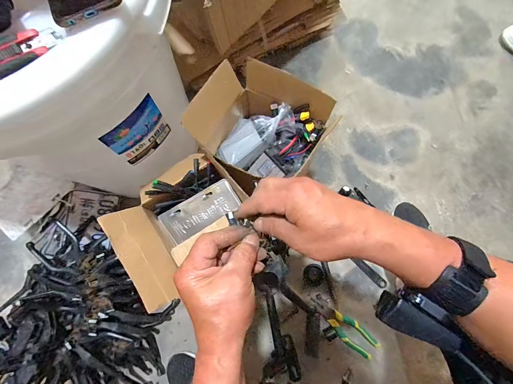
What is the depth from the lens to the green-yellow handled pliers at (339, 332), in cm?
70.5
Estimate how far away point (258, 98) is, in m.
0.484
